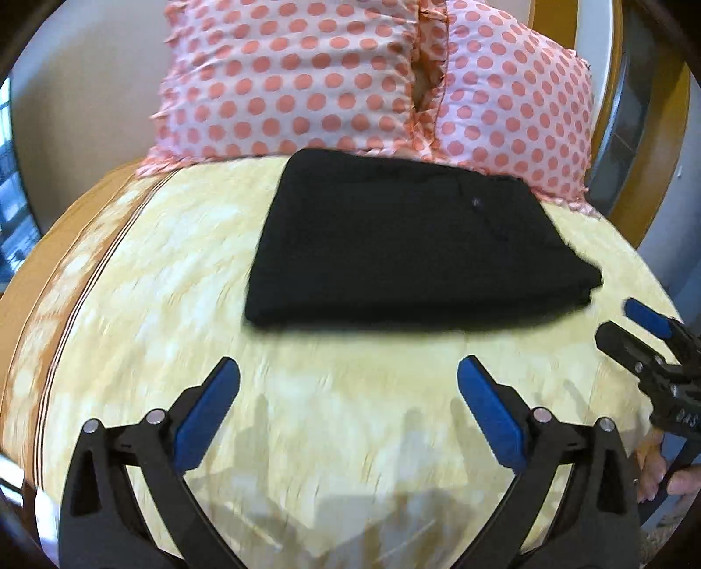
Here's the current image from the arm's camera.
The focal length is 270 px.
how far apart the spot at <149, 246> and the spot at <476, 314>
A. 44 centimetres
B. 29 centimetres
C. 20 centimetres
B

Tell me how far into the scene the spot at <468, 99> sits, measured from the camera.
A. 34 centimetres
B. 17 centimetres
A

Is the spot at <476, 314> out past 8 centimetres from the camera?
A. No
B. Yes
B

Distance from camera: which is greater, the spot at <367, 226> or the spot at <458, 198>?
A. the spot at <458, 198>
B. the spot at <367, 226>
A

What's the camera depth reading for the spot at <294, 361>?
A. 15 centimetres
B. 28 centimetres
A

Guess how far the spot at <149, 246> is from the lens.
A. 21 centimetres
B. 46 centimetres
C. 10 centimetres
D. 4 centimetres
A

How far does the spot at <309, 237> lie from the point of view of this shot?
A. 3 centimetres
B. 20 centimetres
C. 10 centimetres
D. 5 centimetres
B

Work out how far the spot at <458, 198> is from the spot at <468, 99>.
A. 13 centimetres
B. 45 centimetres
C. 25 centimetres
C

